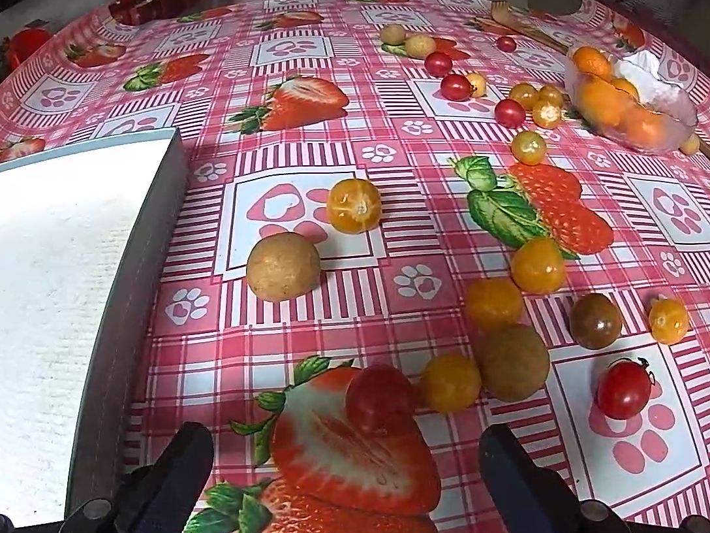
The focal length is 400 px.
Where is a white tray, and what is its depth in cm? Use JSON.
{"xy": [124, 298], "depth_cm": 12.5}
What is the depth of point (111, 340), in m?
0.117
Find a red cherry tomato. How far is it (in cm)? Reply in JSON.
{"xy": [379, 399], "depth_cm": 12.3}
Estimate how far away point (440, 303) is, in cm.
15.9
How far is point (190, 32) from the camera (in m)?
0.385
